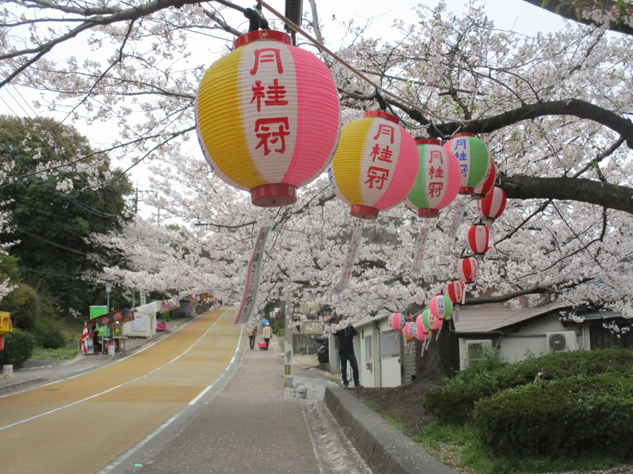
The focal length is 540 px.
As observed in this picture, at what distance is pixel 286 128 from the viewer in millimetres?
3490

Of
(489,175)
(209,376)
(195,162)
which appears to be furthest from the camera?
(209,376)

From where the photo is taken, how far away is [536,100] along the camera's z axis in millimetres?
6848

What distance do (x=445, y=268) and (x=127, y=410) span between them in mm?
8239

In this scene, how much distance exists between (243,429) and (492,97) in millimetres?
7840

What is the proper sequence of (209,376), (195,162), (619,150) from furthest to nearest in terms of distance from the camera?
(209,376)
(195,162)
(619,150)

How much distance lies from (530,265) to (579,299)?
4.18ft

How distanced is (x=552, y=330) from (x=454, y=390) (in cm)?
634

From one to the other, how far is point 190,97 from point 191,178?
561cm

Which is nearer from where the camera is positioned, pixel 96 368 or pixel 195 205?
pixel 195 205

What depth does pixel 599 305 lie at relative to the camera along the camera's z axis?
471 inches

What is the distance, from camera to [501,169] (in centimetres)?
834

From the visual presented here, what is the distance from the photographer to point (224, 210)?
540 inches

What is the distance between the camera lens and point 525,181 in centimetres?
612

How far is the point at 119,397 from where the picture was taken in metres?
15.6

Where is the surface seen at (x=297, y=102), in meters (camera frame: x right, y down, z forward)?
(-0.12, -0.88, 3.52)

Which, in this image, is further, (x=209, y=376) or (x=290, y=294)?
(x=209, y=376)

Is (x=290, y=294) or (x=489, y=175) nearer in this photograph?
(x=489, y=175)

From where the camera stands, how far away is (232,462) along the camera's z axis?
8.12m

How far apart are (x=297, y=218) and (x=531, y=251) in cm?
535

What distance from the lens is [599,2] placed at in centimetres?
401

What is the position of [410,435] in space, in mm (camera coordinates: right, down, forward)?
(1466, 3090, 8453)

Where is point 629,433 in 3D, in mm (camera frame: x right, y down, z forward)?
(3217, 2023, 5586)
